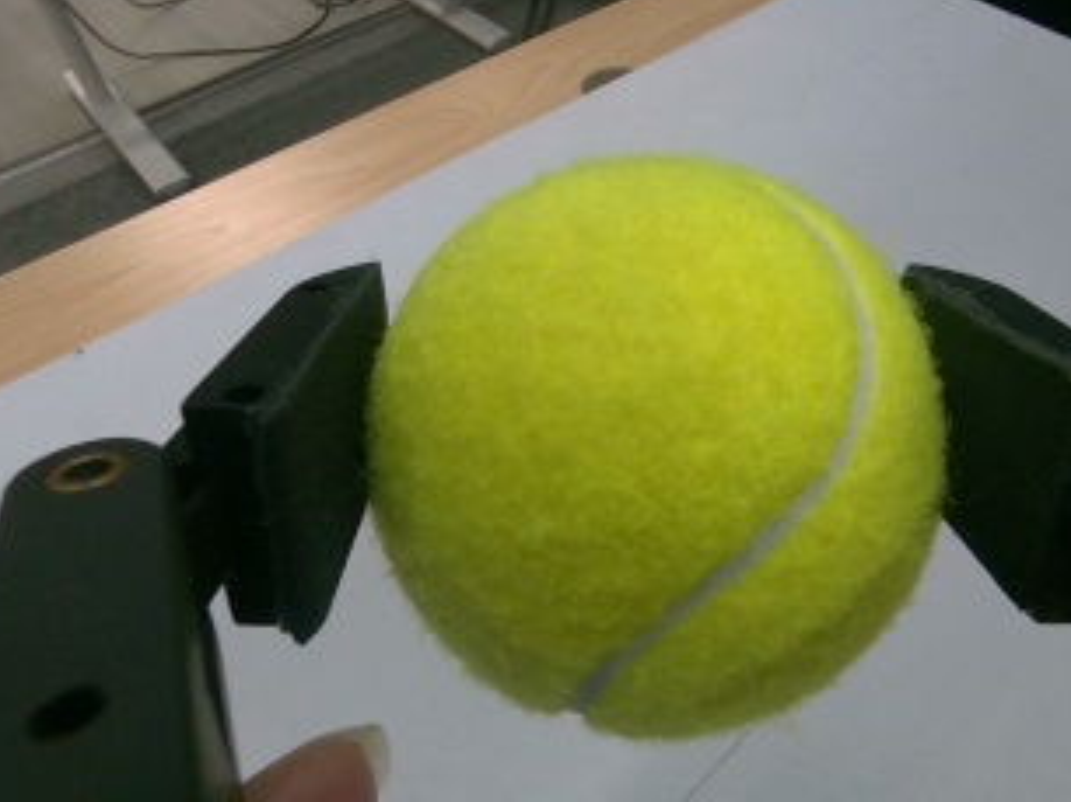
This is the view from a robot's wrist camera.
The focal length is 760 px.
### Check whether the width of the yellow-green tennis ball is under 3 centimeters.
no

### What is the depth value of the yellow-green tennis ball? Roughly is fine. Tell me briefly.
The yellow-green tennis ball sits 8 centimeters from the camera.

